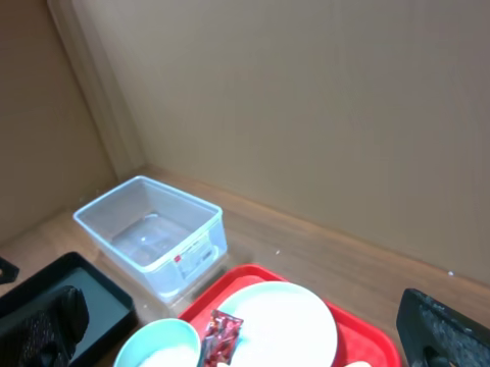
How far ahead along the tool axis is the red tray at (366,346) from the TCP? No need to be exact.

Close to 238 mm.

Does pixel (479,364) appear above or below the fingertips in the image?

Pixel (479,364) appears below the fingertips in the image.

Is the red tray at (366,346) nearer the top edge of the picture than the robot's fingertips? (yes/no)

No.

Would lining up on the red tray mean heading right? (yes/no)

Yes.

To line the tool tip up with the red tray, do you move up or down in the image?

It's down.

